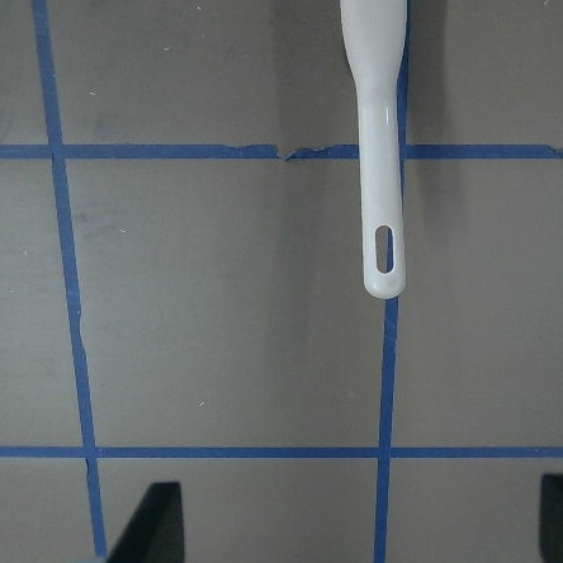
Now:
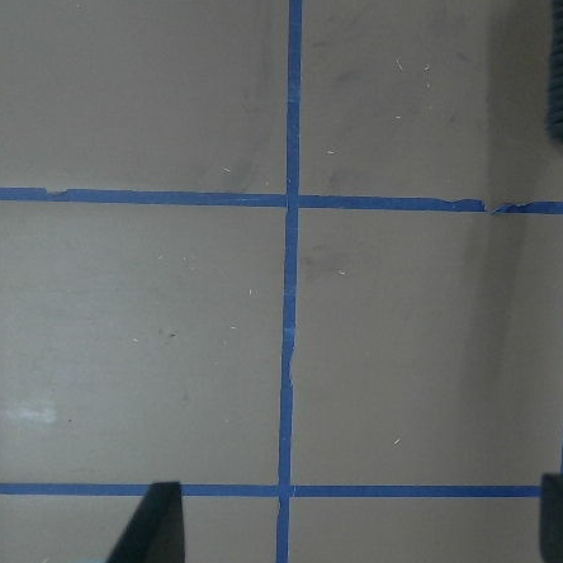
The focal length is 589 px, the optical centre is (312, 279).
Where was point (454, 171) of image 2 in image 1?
[239, 112]
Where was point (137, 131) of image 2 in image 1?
out of view
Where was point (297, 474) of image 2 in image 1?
[102, 436]
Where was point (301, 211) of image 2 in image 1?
[68, 162]
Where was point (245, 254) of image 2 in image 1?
[13, 211]
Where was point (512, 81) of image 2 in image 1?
[300, 0]
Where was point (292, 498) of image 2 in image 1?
[99, 459]
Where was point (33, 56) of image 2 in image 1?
out of view
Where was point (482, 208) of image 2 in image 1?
[274, 154]
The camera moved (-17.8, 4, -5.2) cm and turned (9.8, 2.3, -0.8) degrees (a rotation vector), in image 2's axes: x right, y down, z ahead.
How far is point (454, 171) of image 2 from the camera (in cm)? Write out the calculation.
Match in image 1: (239, 112)
Lens distortion: small
Without the rotation = (239, 112) rotated by (-9.8, -2.3, 0.8) degrees = (219, 215)
Parallax in x = 219 - 454 = -235 px
Pixels from centre = 219 - 312 = -93 px
Depth = (focal length * move right - pixels from centre * move ahead) / parallax = (589 * (-17.8) - (-93) * (-5.2)) / (-235) = (-10484.2 - 483.6) / (-235) = -10967.8 / (-235) = 46.7 cm
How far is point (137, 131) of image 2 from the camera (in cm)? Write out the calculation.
Match in image 1: out of view, so can't triangulate
Depth by eye ~ 45.2 cm
